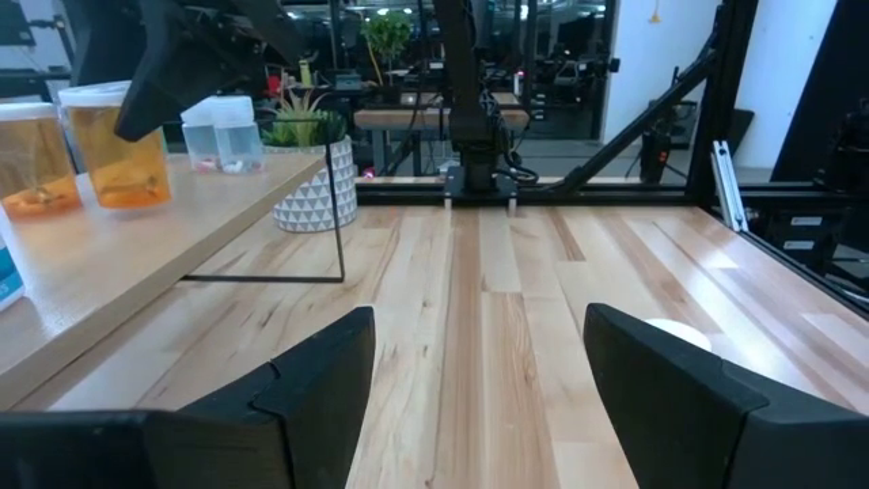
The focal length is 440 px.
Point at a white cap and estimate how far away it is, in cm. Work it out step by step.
Location: (88, 95)
Edge pixels: (60, 99), (125, 93)
Span in pixels = sqrt((125 - 60)^2 + (99 - 93)^2) = 65 px
Physical span ≈ 3.7 cm
Distance = focal length * physical span / span in pixels = 440 * 3.7 / 65 = 25.0 cm
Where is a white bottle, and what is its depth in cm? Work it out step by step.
Location: (236, 129)
Edge pixels: (216, 138), (258, 130)
Span in pixels = sqrt((258 - 216)^2 + (138 - 130)^2) = 43 px
Physical span ≈ 3.5 cm
Distance = focal length * physical span / span in pixels = 440 * 3.5 / 43 = 35.8 cm
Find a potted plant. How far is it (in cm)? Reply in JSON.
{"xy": [387, 29], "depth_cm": 215.2}
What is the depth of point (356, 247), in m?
0.595
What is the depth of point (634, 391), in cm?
8.4
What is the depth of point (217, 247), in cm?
25.7
